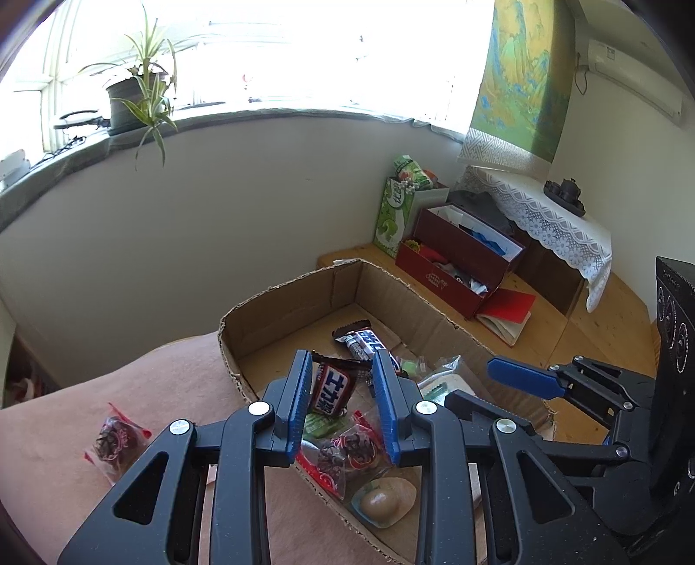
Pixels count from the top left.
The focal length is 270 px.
What's the distance from my viewpoint to the surface at <137, 276>?
49.0 cm

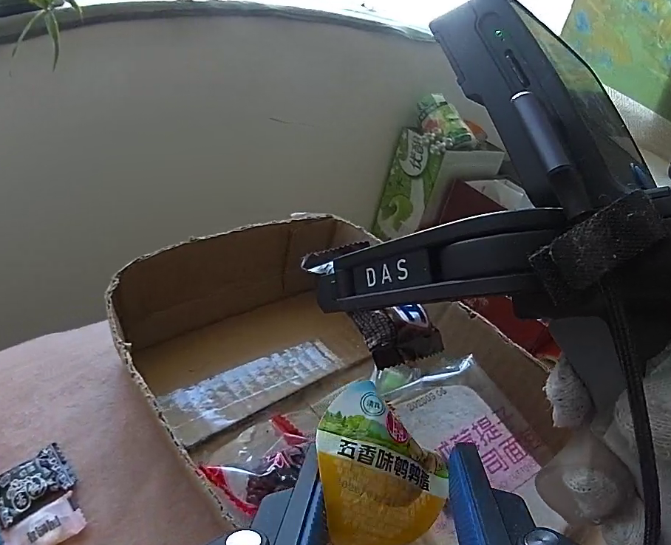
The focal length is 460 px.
What's the distance from my viewpoint to the surface at <456, 336>?
26.1 cm

